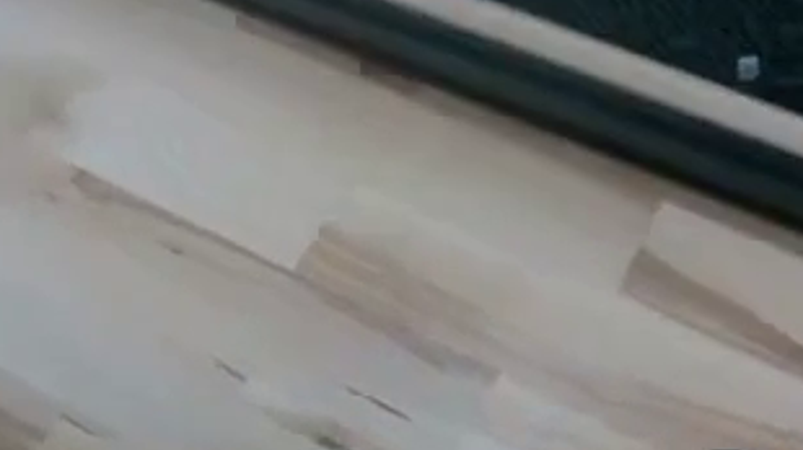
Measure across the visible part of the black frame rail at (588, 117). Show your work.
Real size ≈ 2.4 cm
Edge pixels: (579, 142), (602, 81)
Size in pixels = √((602 − 579)² + (142 − 81)²) = 65 px
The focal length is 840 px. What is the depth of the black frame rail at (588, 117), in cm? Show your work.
Distance from the camera = focal length × real size / size in pixels = 840 × 2.4 / 65 = 31.0 cm
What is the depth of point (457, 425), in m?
0.308
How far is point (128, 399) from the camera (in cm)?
32.9
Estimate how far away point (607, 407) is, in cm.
30.3
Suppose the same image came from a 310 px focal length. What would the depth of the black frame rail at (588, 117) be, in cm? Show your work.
Distance from the camera = focal length × real size / size in pixels = 310 × 2.4 / 65 = 11.4 cm
